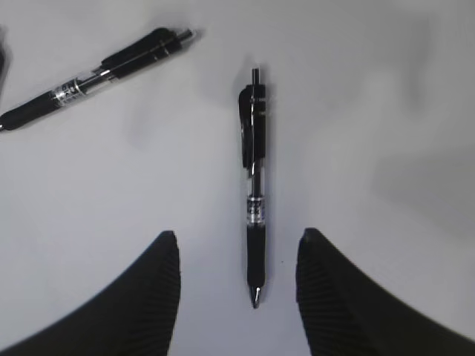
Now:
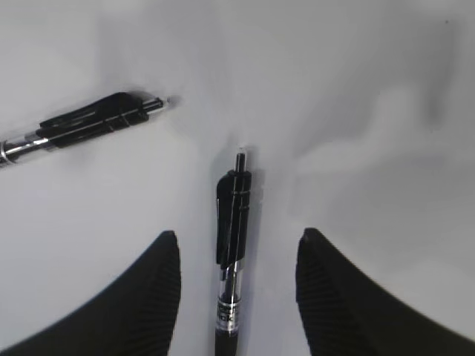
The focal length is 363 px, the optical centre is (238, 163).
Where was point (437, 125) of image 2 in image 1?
[416, 29]
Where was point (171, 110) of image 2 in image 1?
[199, 40]
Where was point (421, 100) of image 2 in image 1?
[400, 9]
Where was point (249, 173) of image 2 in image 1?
[263, 86]
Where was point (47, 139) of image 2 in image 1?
[109, 70]
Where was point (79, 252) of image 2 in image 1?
[134, 167]
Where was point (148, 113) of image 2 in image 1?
[181, 43]
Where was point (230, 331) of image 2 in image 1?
[258, 223]
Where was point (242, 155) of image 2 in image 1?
[256, 70]
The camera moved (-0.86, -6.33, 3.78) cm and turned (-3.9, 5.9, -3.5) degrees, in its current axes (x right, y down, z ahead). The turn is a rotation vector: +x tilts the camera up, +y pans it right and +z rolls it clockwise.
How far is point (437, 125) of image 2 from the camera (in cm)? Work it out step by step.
Same point in image 1: (416, 29)
Lens distortion: small
Without the rotation = (416, 29) rotated by (3.9, -5.9, 3.5) degrees = (384, 17)
Parallax in y = 17 - 125 = -108 px
Pixels from centre = 17 - 163 = -146 px
Depth = (focal length × move down - pixels from centre × move ahead) / parallax = (363 × (-6.33) - (-146) × 3.78) / (-108) = (-2297.79 - (-551.88)) / (-108) = -1745.91 / (-108) = 16.2 cm
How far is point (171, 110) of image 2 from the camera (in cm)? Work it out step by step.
Same point in image 1: (199, 40)
Lens distortion: small
Without the rotation = (199, 40) rotated by (3.9, -5.9, 3.5) degrees = (168, 6)
Parallax in y = 6 - 110 = -104 px
Pixels from centre = 6 - 163 = -157 px
Depth = (focal length × move down - pixels from centre × move ahead) / parallax = (363 × (-6.33) - (-157) × 3.78) / (-104) = (-2297.79 - (-593.46)) / (-104) = -1704.33 / (-104) = 16.4 cm
